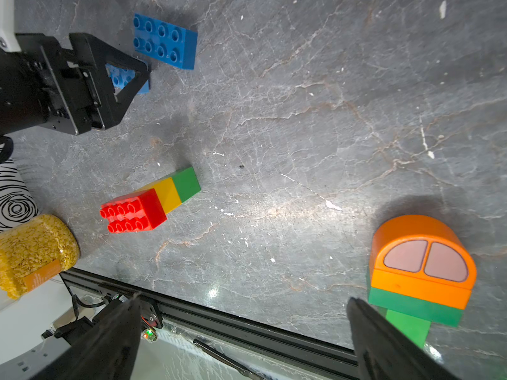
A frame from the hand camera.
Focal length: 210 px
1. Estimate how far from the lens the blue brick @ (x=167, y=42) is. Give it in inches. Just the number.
8.1
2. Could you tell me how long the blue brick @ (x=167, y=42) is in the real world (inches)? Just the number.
2.6
